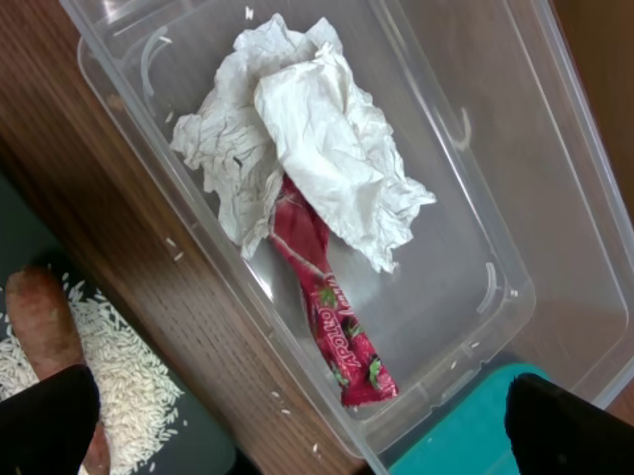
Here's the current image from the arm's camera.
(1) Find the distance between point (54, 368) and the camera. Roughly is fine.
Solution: 21 centimetres
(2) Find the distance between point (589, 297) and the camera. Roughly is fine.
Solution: 28 centimetres
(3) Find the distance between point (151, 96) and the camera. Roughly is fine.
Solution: 23 centimetres
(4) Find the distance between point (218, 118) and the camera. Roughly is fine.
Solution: 23 centimetres
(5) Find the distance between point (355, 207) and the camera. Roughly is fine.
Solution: 24 centimetres
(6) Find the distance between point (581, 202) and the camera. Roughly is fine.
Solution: 25 centimetres
